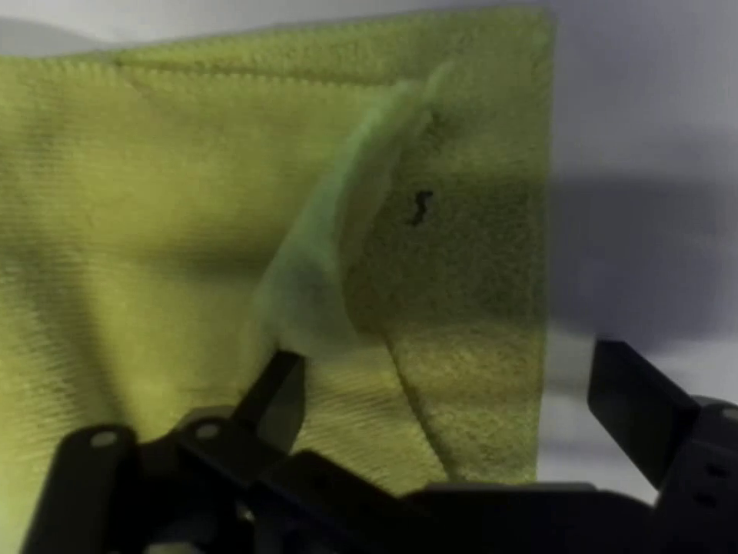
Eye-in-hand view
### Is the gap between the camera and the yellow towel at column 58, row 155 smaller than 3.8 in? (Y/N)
N

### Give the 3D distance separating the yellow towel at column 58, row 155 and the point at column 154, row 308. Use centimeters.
It's about 4.4 cm.

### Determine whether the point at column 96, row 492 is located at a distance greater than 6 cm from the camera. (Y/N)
Y

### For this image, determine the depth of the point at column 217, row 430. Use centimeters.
Its depth is about 10.9 cm.

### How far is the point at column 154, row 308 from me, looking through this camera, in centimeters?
Looks like 14.5 cm.

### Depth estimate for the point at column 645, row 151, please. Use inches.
About 5.9 in from the camera.

